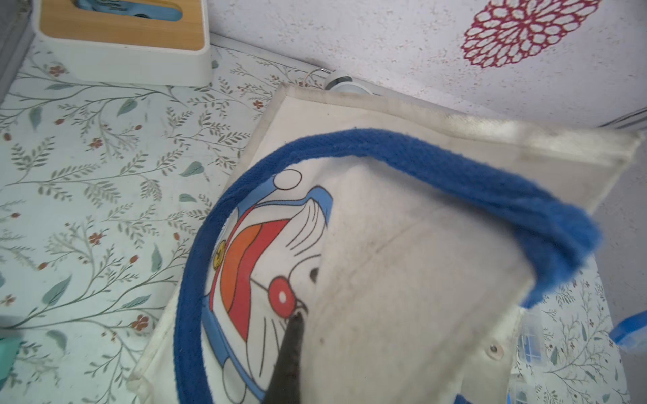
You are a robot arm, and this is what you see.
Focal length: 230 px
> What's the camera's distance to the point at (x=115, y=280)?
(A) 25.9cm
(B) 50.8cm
A
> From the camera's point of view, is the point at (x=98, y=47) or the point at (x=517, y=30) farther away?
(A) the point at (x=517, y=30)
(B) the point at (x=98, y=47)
A
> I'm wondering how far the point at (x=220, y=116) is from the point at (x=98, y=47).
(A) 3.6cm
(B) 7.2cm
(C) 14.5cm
C
